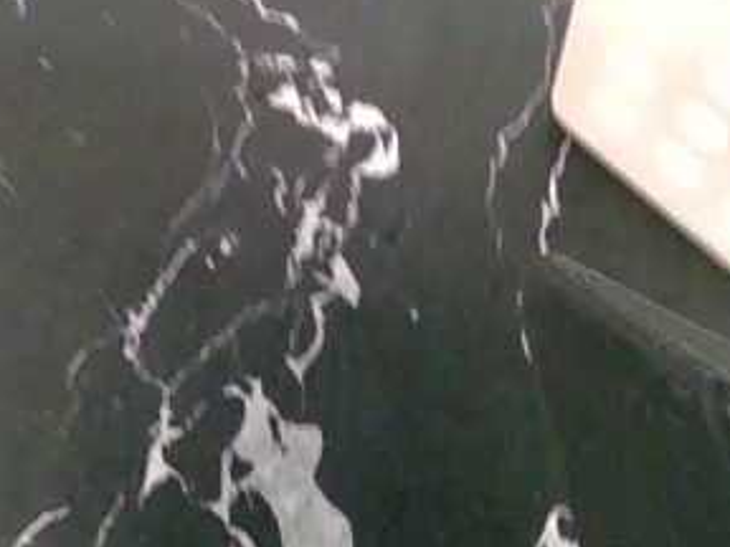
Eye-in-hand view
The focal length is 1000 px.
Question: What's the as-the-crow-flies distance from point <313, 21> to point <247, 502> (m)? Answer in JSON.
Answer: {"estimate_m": 0.105}

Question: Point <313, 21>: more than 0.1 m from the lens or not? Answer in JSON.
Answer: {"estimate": true}

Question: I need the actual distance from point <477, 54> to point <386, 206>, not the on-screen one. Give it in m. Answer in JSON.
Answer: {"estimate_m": 0.041}

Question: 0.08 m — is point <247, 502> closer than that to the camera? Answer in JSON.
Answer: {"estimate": false}

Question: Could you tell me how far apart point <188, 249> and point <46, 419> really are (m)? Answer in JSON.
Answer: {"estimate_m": 0.044}

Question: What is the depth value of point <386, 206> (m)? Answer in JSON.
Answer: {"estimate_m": 0.207}

